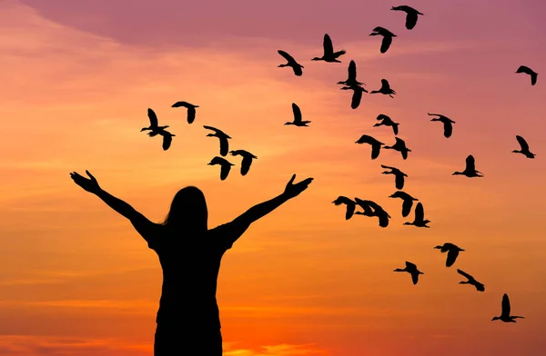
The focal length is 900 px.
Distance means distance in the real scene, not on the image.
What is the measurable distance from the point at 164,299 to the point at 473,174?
59.5 feet

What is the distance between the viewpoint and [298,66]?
88.2ft

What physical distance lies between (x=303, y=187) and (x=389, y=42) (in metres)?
13.9

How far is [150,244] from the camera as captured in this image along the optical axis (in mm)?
13953

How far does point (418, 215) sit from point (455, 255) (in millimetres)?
1725

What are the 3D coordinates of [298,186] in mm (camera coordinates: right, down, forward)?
(429, 148, 15383)

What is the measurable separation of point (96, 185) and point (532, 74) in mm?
22117

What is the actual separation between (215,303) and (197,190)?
1.89m

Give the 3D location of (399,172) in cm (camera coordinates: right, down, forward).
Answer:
(419, -20, 2983)

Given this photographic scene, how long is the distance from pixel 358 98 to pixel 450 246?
17.8ft

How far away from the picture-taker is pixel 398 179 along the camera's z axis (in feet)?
97.6

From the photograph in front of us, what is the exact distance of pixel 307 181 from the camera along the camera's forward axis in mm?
15633

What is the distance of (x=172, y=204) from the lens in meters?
13.9

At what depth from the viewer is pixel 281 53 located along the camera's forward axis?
87.9 ft

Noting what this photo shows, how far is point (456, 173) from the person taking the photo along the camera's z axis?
3017cm

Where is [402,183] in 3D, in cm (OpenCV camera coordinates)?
(430, 20, 2980)

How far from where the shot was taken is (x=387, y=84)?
30375 mm

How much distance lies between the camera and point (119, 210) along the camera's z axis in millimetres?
13898
